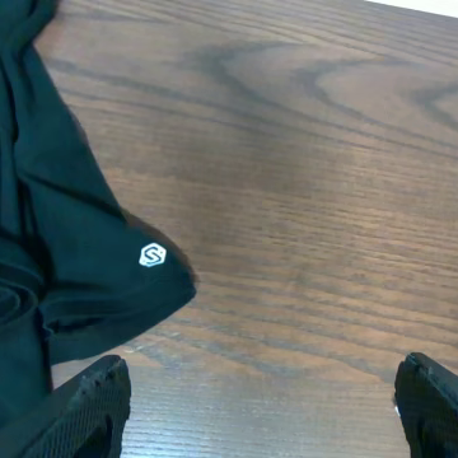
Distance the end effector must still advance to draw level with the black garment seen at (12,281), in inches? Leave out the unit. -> 6
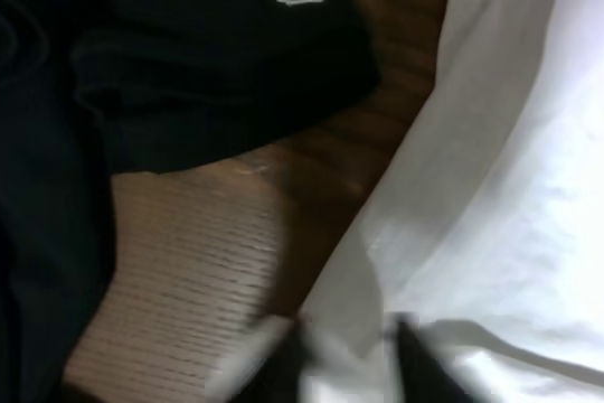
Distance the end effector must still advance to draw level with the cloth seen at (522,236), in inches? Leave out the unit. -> 2
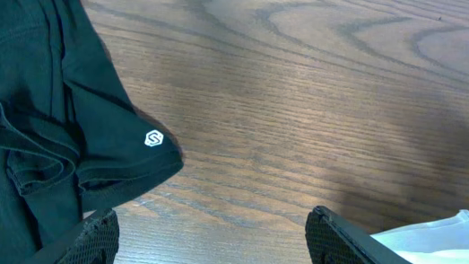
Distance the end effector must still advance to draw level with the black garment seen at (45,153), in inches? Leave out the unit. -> 6
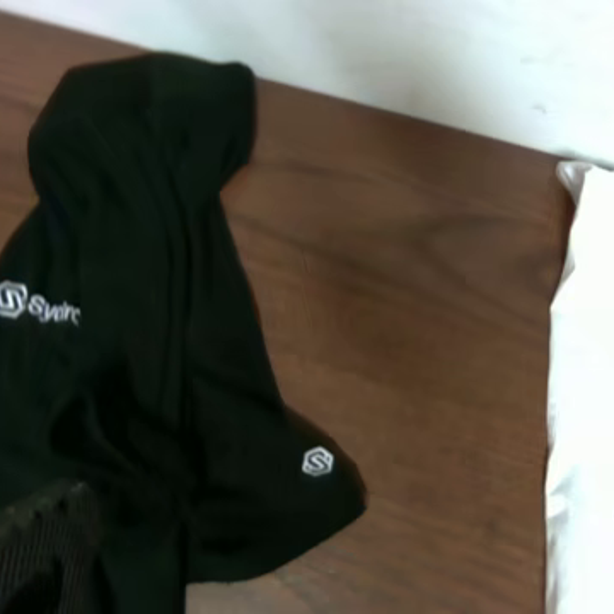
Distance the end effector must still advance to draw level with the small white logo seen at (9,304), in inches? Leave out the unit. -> 10
